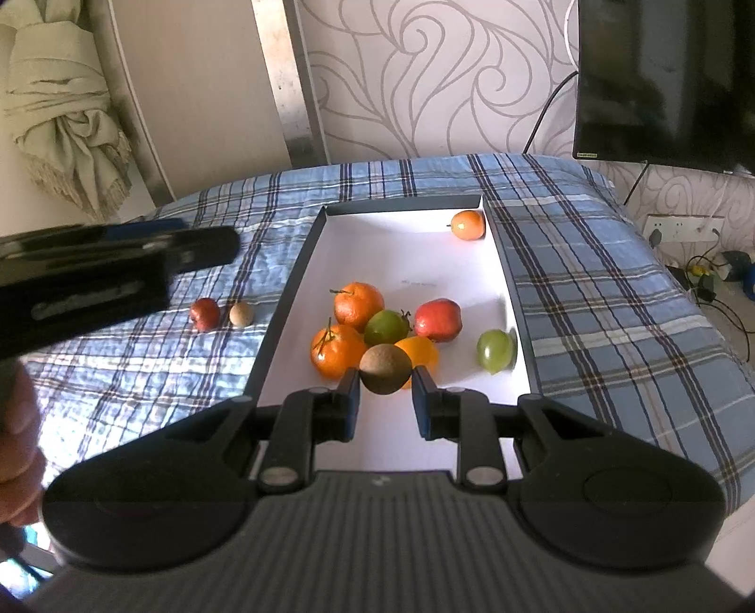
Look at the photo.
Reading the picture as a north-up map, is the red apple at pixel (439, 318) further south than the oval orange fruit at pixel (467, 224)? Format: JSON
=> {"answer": "yes"}
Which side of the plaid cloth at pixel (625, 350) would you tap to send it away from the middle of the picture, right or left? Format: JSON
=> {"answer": "left"}
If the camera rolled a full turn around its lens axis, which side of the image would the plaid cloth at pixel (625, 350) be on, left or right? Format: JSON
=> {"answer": "right"}
